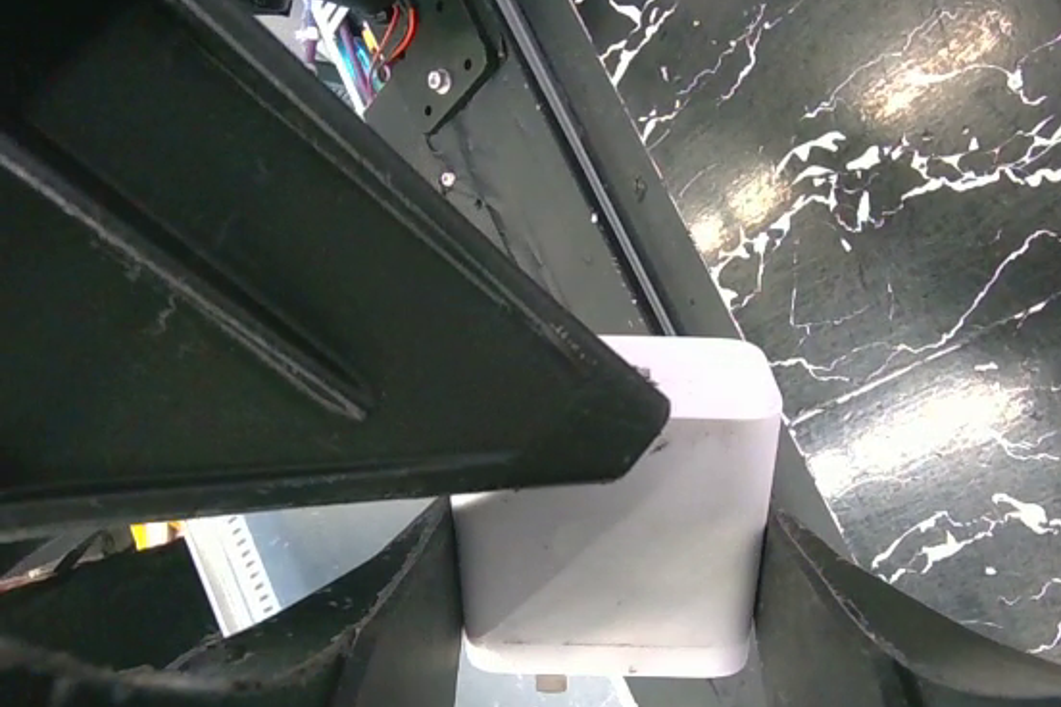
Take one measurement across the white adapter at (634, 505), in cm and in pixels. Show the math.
True size ≈ 5.0 cm
Edge pixels: (454, 503), (767, 508)
Size in pixels = sqrt((767 - 454)^2 + (508 - 503)^2) = 313 px
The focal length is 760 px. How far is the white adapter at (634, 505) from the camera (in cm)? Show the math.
Distance from the camera = focal length * true size / size in pixels = 760 * 5.0 / 313 = 12.1 cm
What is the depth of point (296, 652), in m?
0.073
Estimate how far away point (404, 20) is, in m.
0.437
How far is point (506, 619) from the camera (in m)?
0.129
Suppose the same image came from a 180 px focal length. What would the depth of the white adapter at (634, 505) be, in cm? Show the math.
Distance from the camera = focal length * true size / size in pixels = 180 * 5.0 / 313 = 2.9 cm
